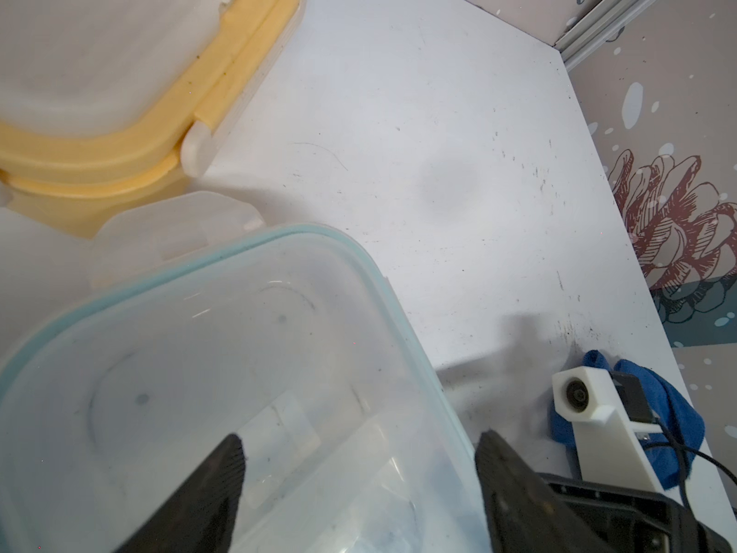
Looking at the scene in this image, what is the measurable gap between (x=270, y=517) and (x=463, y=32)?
0.497 m

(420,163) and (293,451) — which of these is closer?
(293,451)

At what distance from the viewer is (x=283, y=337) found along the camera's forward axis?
0.182 metres

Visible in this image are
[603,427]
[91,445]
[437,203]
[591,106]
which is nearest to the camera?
[91,445]

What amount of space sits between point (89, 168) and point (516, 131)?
0.423 meters

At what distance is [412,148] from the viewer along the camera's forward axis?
28.3cm

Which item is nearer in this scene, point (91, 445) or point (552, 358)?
point (91, 445)

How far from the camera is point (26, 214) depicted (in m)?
0.133

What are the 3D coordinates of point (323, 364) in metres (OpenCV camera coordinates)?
(-0.028, 0.050, 0.190)

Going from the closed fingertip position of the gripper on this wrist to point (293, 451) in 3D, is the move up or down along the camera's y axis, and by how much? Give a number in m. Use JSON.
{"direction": "down", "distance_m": 0.041}

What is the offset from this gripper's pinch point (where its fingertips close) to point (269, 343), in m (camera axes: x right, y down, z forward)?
(-0.054, -0.013, 0.081)

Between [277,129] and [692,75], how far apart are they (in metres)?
0.616

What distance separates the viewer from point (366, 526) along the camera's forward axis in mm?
180

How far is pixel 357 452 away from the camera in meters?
0.188

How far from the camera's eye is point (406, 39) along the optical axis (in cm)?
32.5

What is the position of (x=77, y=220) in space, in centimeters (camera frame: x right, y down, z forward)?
(-13.7, -2.5, 14.0)

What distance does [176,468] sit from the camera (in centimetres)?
14.2

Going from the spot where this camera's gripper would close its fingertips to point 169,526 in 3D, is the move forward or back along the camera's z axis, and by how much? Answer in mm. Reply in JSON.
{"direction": "back", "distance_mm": 35}

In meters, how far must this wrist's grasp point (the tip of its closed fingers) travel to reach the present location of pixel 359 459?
0.106

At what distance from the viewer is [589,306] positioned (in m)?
0.367

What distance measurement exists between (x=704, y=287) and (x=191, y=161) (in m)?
0.669

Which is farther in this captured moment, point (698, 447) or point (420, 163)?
point (698, 447)

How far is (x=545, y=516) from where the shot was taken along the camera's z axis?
66 millimetres

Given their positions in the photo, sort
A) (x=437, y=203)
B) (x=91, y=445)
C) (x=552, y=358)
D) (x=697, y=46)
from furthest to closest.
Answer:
(x=697, y=46) > (x=552, y=358) > (x=437, y=203) > (x=91, y=445)

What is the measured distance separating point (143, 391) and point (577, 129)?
24.12 inches

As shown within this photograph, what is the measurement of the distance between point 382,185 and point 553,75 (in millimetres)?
440

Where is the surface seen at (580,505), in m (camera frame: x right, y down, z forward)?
(0.111, 0.113, 0.170)
